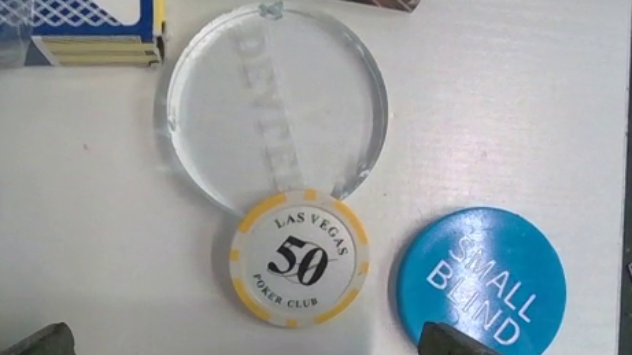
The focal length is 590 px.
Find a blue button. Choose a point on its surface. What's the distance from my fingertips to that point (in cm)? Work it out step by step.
Where the fingertips would meet: pixel (247, 337), depth ≈ 14.9 cm
Blue button: pixel (479, 274), depth ≈ 17.3 cm
Forward = object depth - fingertip depth = 17.3 - 14.9 = 2.4 cm
Right of the fingertips ≈ 6.8 cm
Down from the fingertips ≈ -1.5 cm
Total distance = √(forward² + right² + down²) = √(2.4² + 6.8² + (-1.5)²) = 7.4 cm
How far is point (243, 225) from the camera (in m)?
0.163
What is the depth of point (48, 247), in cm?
17.1
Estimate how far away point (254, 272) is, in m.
0.166
